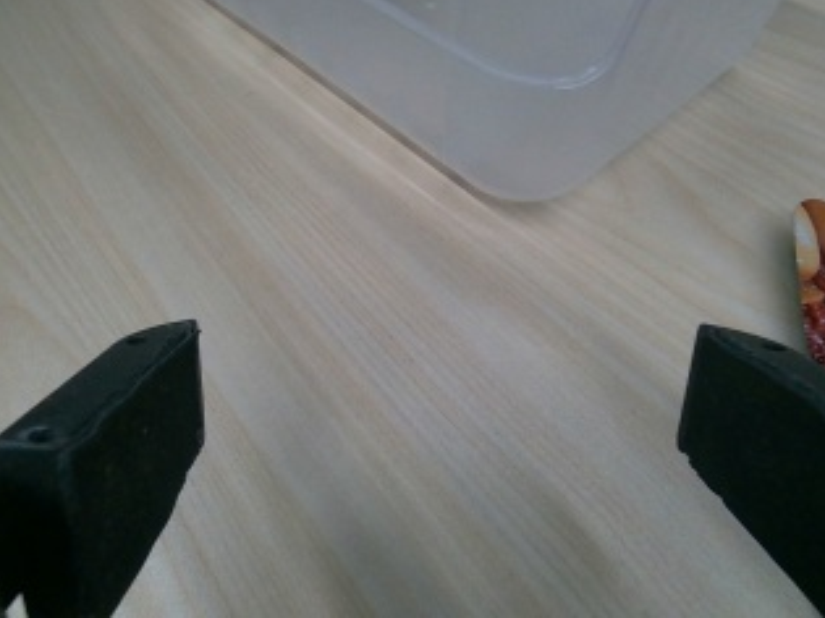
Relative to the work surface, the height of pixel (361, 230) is 0.00 metres.
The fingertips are 0.03 metres off the work surface.
